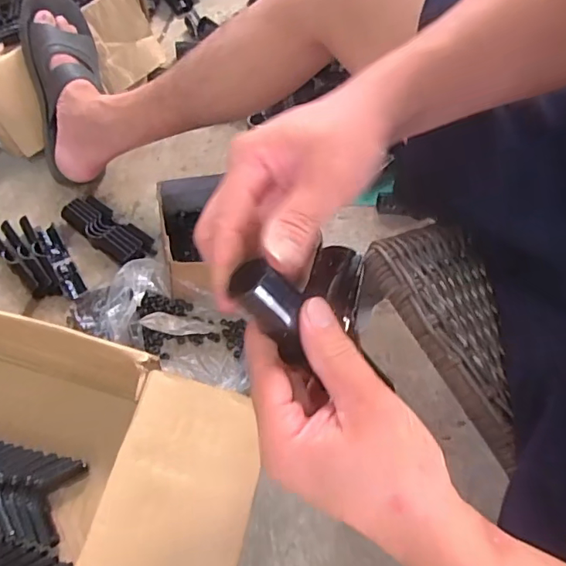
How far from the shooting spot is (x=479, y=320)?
48.8 centimetres

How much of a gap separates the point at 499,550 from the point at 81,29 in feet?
2.807

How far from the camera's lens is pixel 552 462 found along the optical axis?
38.0cm

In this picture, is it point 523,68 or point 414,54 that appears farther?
point 523,68

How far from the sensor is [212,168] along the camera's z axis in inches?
32.11

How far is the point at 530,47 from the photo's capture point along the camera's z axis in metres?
0.336

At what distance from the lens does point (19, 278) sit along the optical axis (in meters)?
0.680

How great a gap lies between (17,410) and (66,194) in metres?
0.338

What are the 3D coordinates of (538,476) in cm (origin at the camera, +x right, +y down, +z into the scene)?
(17.9, 13.7, 38.0)

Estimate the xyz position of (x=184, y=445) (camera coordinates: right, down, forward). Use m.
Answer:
(-0.091, 0.149, 0.463)

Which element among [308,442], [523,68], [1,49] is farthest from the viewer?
[1,49]

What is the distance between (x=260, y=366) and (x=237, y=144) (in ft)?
0.417

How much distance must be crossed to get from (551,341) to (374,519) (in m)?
0.238

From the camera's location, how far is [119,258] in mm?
695

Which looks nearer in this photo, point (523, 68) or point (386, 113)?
point (386, 113)

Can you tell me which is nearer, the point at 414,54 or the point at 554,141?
the point at 414,54

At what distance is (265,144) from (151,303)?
1.416 feet

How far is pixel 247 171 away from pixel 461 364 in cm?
27.7

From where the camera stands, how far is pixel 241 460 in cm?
46.7

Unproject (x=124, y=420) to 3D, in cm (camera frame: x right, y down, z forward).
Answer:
(-18.6, 16.1, 58.6)

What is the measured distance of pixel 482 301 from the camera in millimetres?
504

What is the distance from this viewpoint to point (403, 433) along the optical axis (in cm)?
26.1

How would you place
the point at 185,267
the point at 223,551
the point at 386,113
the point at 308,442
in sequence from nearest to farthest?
the point at 308,442 < the point at 386,113 < the point at 223,551 < the point at 185,267
